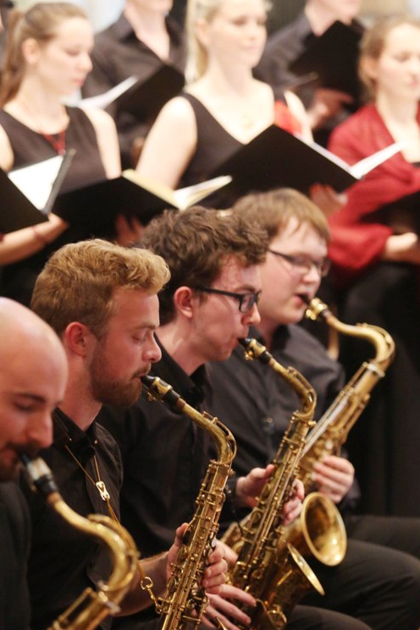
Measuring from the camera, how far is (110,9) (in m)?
12.4

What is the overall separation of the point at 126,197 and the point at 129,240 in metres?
0.27

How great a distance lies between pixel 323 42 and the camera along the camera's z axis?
968 cm

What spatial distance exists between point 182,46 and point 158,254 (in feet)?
13.9

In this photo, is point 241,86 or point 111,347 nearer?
point 111,347

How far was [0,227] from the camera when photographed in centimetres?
695

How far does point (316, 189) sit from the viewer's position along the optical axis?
8.52 meters

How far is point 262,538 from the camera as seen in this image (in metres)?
6.66

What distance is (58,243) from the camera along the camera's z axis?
26.0ft

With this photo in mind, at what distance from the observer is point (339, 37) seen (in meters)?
9.70

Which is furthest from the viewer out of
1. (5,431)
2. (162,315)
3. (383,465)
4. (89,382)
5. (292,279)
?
(383,465)

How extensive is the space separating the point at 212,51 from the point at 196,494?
3.46 m

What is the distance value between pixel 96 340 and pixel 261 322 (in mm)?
2422

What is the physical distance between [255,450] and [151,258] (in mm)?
1820

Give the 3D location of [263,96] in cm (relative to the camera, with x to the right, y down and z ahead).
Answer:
(20, -81, 949)

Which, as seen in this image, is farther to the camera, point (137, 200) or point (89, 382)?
point (137, 200)

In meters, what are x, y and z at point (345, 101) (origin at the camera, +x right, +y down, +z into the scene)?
(0.54, -0.85, 10.11)

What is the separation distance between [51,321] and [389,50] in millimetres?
4554

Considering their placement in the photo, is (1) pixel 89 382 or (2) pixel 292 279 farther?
(2) pixel 292 279

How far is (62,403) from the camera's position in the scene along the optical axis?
517cm

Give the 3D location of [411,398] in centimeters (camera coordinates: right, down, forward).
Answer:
(72, 30, 906)

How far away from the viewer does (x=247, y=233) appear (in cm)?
648

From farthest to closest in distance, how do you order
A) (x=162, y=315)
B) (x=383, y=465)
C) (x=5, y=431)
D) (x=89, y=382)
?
1. (x=383, y=465)
2. (x=162, y=315)
3. (x=89, y=382)
4. (x=5, y=431)
